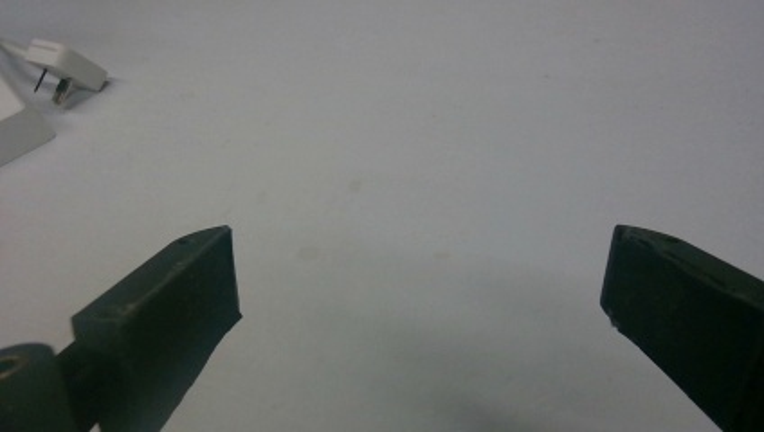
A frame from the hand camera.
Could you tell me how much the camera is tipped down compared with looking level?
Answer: 50°
